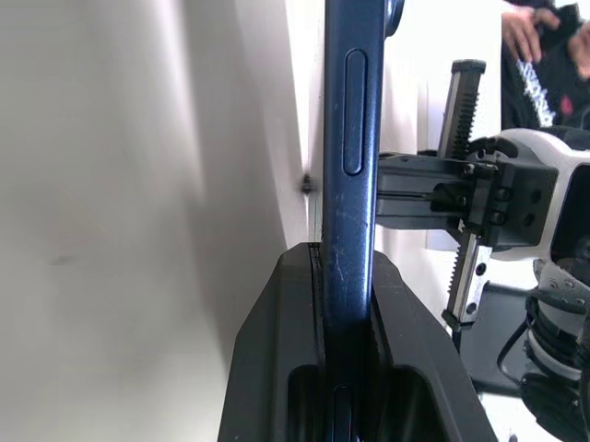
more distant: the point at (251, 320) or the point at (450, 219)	point at (450, 219)
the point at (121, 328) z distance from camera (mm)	85
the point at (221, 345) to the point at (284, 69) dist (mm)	96
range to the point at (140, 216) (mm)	88
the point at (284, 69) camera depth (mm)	130
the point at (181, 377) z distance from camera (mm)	97
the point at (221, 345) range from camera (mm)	107
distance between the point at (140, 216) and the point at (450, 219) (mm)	129
